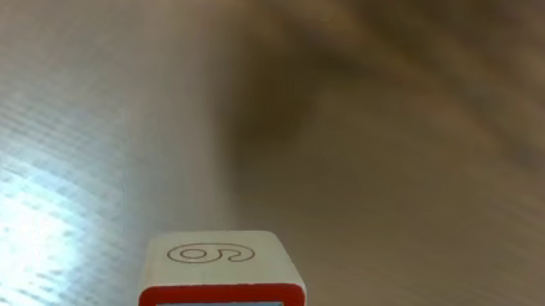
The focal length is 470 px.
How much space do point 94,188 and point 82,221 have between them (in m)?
0.01

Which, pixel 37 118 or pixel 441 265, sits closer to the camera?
pixel 37 118

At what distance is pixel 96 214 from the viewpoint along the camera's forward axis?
0.16 m

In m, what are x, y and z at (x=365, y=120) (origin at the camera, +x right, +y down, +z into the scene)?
(0.033, -0.011, 0.171)

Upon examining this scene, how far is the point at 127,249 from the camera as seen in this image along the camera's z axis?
16.2 centimetres

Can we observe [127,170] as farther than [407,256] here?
No

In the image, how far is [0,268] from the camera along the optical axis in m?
0.15

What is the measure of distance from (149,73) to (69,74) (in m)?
0.03

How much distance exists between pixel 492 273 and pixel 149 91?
5.90 inches

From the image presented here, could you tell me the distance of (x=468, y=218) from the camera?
18.5 cm

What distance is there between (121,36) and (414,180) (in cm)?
11.6

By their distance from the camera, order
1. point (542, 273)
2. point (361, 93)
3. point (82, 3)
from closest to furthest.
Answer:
1. point (82, 3)
2. point (361, 93)
3. point (542, 273)

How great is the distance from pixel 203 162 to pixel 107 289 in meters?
0.06

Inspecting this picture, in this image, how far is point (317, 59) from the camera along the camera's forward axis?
0.539 feet

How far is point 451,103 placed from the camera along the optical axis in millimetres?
176

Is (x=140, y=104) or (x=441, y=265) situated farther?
(x=441, y=265)

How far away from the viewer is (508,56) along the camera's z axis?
6.98 inches

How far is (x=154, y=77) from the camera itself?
0.15m

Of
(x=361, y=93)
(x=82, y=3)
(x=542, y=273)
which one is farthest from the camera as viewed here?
(x=542, y=273)

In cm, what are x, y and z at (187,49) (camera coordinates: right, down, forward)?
(-2.9, -3.5, 15.5)

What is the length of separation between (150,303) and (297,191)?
0.325 ft

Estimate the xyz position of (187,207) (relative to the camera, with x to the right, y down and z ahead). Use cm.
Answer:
(-3.1, 1.9, 16.4)

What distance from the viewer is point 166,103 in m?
0.16
